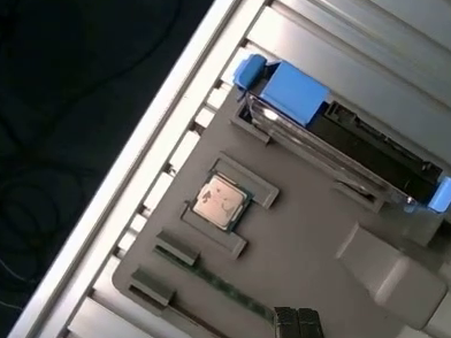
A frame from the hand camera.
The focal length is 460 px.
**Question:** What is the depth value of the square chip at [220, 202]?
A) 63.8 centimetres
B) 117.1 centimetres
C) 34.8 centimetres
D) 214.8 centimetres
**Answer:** C)

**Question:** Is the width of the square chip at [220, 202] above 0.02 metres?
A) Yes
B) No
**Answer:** A)

